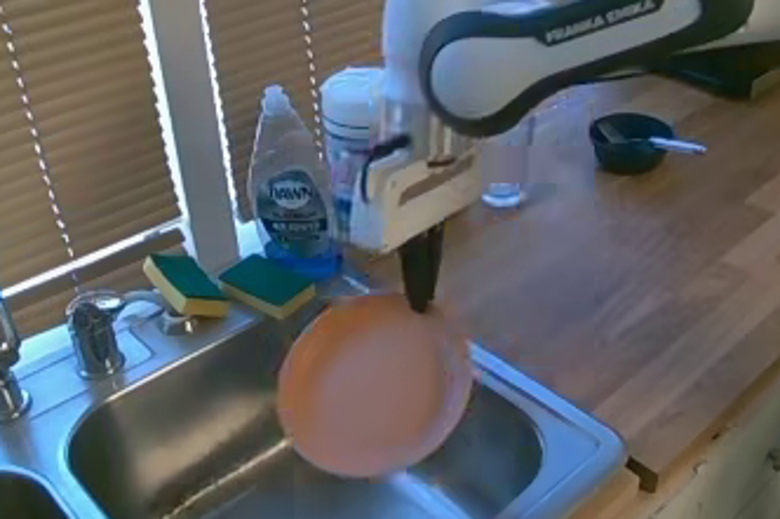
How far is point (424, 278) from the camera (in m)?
0.940
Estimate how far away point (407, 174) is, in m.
0.854
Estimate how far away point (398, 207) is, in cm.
85.3
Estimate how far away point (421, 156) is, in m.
0.865
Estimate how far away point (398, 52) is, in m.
0.840
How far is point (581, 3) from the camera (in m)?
0.704
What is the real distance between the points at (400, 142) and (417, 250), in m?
0.122
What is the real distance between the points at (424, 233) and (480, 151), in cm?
11.1
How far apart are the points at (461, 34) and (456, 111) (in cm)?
6.0
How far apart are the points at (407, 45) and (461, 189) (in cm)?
18.3
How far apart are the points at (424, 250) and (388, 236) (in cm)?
8.6
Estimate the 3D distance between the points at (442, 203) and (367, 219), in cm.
10.9
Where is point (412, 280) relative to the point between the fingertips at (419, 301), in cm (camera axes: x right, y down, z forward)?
-0.7, -2.4, -2.0
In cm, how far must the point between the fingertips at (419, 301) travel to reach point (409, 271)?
4.3
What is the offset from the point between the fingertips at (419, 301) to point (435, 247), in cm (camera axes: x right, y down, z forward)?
1.7, -5.7, -1.9
